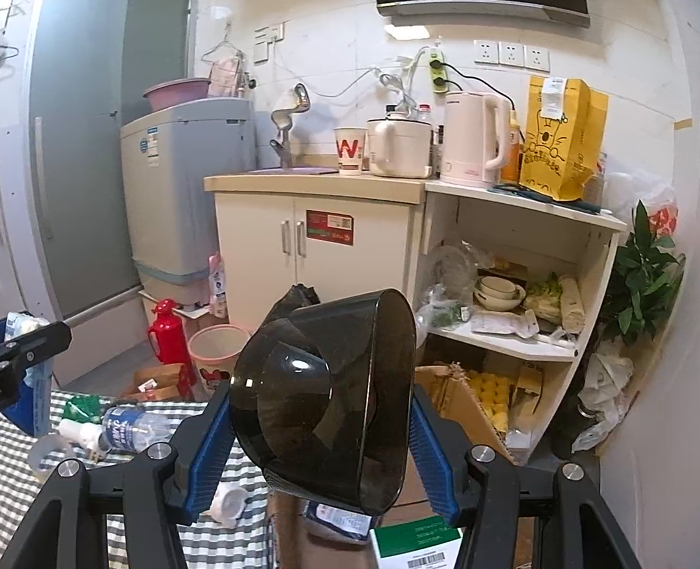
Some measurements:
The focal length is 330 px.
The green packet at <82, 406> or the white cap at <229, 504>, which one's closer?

Should be the white cap.

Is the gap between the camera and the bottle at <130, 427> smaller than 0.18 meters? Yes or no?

no

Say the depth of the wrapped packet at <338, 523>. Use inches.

It's 11.6 inches away.

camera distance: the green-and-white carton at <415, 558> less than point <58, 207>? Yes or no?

yes

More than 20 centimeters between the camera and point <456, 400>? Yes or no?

yes

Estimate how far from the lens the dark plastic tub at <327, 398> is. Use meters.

The dark plastic tub at <327, 398> sits about 0.090 meters away.

